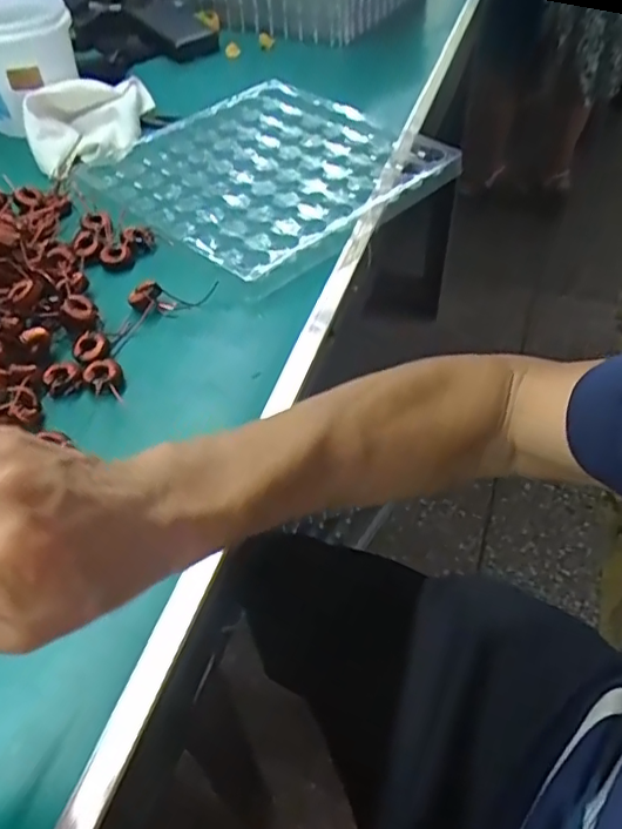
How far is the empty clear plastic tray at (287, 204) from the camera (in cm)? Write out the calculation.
Endpoints: (71, 186), (458, 153)
Actual size ~ 39.4 cm
Apparent size = sqrt((458 - 71)**2 + (186 - 153)**2) = 388 px
Focal length ~ 660 px
Distance from the camera = focal length * actual size / apparent size = 660 * 39.4 / 388 = 67.0 cm
